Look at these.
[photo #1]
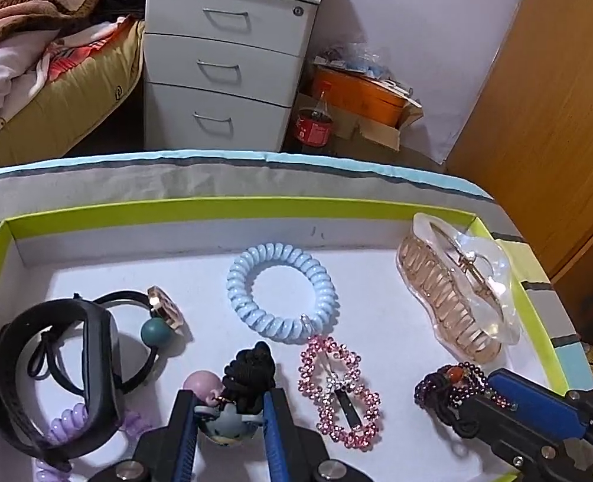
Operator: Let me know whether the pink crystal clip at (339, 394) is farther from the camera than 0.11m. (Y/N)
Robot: Y.
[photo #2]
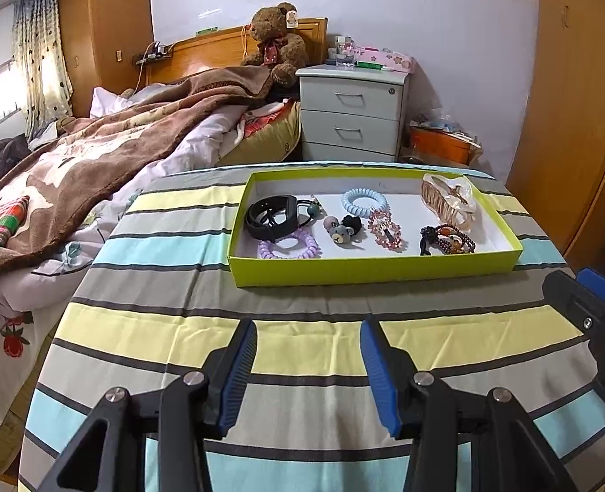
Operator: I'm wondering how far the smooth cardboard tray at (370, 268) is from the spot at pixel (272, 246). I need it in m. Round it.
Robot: 0.10
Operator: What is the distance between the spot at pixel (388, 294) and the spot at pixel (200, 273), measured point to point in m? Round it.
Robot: 0.17
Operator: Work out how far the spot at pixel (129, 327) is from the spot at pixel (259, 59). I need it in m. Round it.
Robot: 1.26
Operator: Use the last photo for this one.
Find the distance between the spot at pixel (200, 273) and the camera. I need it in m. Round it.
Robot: 0.24
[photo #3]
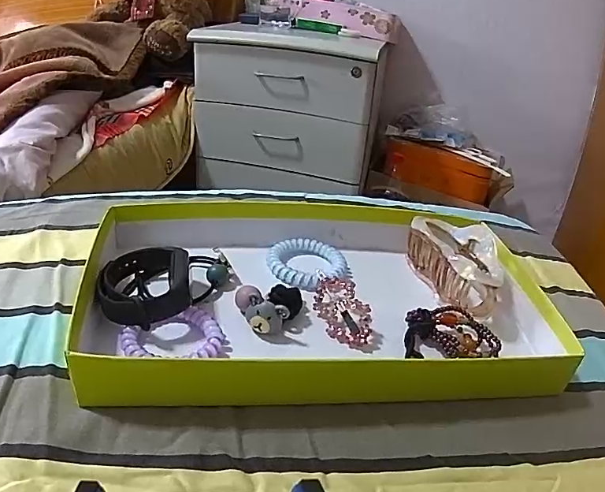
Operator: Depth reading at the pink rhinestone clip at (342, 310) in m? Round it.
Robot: 0.28
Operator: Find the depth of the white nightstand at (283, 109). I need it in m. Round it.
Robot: 1.04
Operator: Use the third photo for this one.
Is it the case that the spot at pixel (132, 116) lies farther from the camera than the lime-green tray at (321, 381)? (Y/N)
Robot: Y.
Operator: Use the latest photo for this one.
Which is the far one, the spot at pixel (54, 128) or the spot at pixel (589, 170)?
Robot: spot at pixel (589, 170)
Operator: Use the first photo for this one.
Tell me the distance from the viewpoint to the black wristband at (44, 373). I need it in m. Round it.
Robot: 0.11
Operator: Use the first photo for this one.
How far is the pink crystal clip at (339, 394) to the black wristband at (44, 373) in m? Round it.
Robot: 0.12
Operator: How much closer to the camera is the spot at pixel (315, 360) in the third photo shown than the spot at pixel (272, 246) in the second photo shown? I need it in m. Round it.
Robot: 0.06
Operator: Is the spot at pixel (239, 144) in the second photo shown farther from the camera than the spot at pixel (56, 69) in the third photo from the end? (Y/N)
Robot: Y.
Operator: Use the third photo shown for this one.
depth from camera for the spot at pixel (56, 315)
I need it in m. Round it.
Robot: 0.25
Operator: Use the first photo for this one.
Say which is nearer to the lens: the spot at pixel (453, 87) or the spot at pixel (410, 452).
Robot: spot at pixel (410, 452)
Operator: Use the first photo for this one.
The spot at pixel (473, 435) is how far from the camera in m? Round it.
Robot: 0.13
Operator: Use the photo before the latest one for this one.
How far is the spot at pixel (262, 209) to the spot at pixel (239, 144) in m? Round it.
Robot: 0.62
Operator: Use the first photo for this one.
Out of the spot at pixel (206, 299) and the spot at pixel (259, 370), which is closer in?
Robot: spot at pixel (259, 370)
